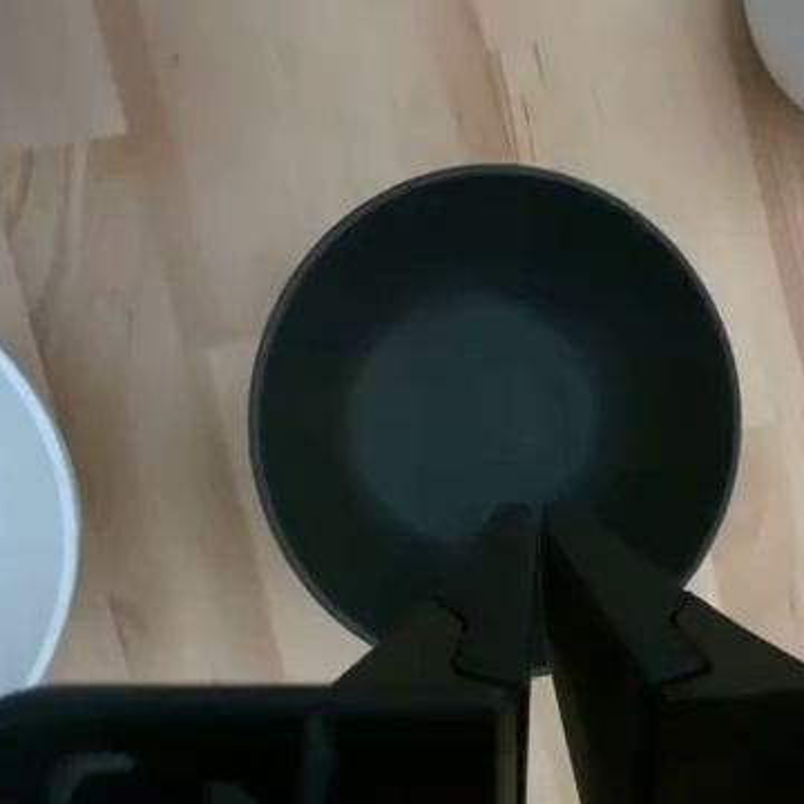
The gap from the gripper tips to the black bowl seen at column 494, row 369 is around 0.16 m.
